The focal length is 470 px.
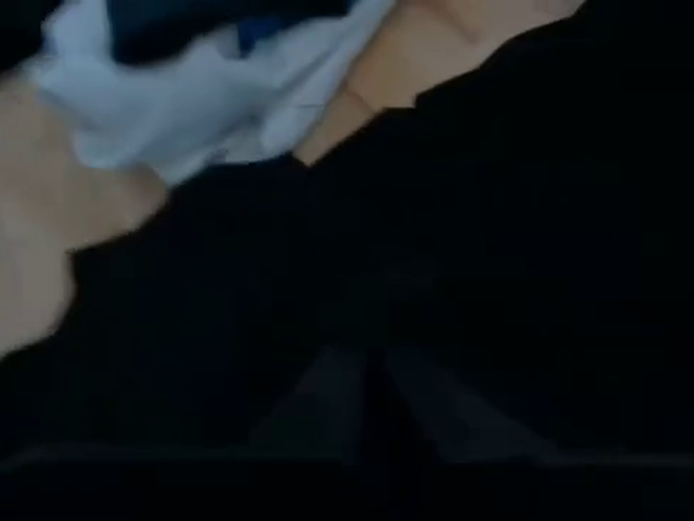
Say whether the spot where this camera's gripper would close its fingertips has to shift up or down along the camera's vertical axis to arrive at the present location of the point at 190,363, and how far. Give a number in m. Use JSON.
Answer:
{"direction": "down", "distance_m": 0.042}

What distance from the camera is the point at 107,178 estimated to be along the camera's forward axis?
0.35 metres

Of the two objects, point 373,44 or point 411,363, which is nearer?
point 411,363

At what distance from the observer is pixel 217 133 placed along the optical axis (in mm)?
294

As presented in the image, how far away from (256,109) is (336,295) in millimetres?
128

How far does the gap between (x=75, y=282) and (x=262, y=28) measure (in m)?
0.21

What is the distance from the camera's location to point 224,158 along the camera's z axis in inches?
11.79

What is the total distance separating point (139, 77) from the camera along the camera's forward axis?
0.887ft

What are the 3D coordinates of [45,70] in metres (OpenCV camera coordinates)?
(-0.183, -0.115, 0.272)

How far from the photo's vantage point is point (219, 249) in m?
0.29

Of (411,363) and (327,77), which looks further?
(327,77)

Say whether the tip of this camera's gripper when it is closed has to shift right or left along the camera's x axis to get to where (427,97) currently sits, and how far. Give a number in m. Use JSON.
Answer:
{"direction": "right", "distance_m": 0.043}

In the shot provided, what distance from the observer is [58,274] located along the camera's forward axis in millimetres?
333

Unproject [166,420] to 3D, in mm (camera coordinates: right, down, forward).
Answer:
(-105, 93, 266)

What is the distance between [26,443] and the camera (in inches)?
11.29

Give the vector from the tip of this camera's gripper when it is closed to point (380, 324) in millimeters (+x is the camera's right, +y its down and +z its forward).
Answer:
(13, 14, 136)

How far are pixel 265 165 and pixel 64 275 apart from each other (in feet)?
0.58

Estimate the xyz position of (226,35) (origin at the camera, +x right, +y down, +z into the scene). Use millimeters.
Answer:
(-72, -133, 274)

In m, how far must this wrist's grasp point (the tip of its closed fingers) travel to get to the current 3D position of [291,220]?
0.18

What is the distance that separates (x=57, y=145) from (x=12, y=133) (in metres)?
0.07

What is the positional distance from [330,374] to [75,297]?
30.4 cm

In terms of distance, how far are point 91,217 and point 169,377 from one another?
5.86 inches

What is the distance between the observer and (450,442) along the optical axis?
5.9cm

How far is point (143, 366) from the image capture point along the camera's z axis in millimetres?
281
